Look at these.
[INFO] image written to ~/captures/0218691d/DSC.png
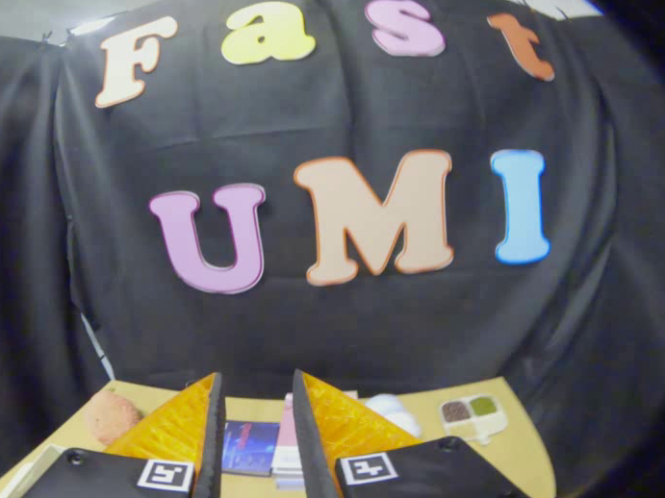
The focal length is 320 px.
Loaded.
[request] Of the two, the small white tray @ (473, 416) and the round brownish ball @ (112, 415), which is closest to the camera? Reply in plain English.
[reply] Should be the round brownish ball.
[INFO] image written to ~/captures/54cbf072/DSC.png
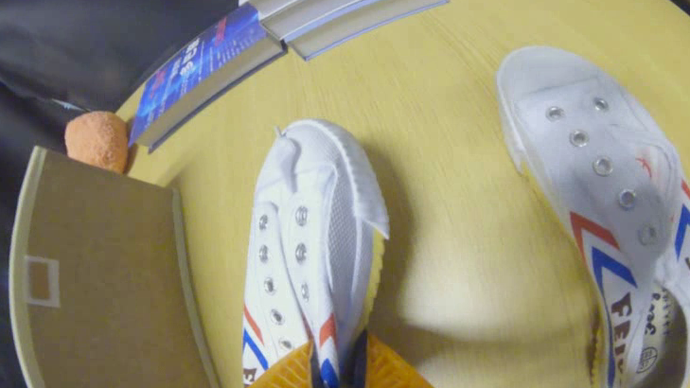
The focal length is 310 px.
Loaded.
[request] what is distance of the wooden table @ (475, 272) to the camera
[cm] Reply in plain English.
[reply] 17.2 centimetres from the camera.
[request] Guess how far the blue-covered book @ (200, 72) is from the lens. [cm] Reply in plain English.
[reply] Somewhere near 33.4 centimetres.
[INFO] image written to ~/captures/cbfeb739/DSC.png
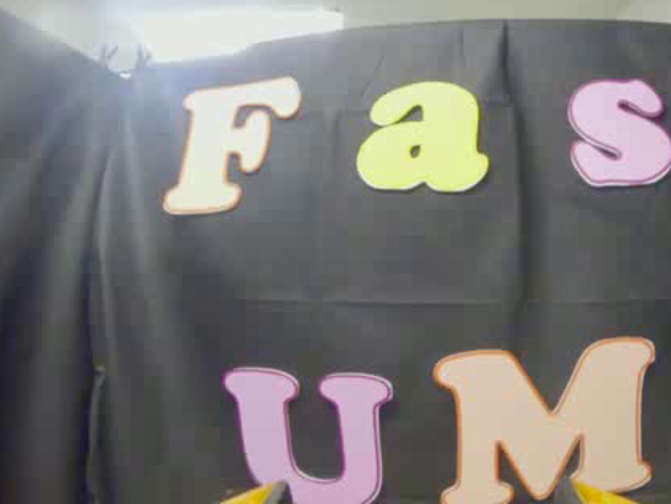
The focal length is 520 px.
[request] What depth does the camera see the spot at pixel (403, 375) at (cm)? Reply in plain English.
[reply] 86.4 centimetres.
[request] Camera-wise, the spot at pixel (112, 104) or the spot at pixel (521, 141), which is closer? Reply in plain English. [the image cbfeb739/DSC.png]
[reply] The nearer one is the spot at pixel (521, 141).
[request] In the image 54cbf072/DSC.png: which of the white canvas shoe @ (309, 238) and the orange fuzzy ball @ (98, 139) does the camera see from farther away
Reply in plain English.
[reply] The orange fuzzy ball is farther.
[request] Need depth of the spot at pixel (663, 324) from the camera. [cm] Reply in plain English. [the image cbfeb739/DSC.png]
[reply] It's about 75.2 centimetres away.
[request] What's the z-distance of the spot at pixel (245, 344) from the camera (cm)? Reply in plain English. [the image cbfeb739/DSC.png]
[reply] I'd estimate 98.6 centimetres.
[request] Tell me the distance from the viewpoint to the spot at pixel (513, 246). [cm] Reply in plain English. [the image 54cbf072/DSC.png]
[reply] Close to 16.6 centimetres.
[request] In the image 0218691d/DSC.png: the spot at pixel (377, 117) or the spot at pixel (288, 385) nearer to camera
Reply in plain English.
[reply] The spot at pixel (377, 117) sits closer.
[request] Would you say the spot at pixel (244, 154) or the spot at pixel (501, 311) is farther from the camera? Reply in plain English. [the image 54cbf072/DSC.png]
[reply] That's the spot at pixel (244, 154).
